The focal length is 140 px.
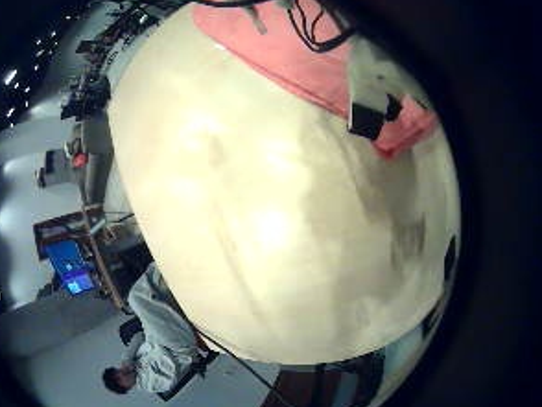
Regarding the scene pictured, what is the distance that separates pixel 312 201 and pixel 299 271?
66mm

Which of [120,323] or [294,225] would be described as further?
[120,323]

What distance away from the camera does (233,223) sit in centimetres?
13.9

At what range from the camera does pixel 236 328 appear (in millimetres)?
163

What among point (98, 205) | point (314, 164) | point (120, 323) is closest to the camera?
point (314, 164)

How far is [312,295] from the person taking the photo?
129 mm

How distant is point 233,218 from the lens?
0.453ft

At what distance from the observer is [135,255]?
0.982 metres

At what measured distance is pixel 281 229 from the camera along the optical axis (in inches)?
5.07

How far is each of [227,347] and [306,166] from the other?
0.331 m

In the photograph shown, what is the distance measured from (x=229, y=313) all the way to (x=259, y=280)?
0.298 feet

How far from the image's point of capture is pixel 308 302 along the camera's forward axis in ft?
0.430

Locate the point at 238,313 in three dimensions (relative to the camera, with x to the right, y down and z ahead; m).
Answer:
(-0.032, 0.156, 0.157)

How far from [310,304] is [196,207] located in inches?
6.76

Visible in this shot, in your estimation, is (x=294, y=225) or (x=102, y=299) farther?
(x=102, y=299)

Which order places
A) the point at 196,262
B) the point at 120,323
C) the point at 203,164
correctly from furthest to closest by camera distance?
1. the point at 120,323
2. the point at 196,262
3. the point at 203,164

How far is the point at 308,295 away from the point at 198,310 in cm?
19.9

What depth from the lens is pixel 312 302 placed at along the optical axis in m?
0.130

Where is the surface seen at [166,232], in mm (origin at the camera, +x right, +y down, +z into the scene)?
(-159, 45, 169)

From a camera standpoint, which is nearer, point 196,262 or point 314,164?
point 314,164

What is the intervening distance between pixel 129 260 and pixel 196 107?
1.874 meters

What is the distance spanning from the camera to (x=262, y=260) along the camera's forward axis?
13.7 centimetres

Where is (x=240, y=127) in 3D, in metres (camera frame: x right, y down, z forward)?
(-0.024, -0.072, 0.123)
